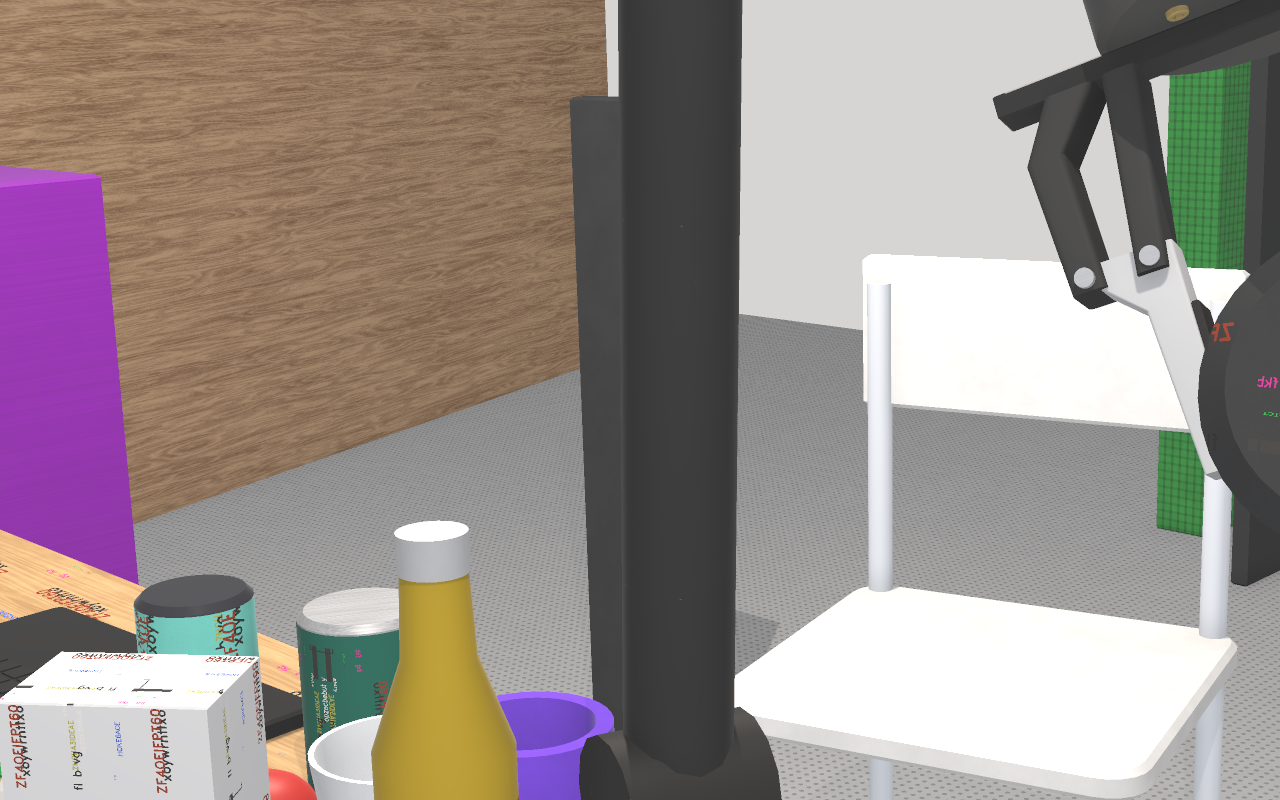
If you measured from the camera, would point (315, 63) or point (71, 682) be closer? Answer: Point (71, 682)
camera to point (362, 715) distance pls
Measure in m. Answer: 1.01 m
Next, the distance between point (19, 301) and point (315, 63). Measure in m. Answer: 2.72 m
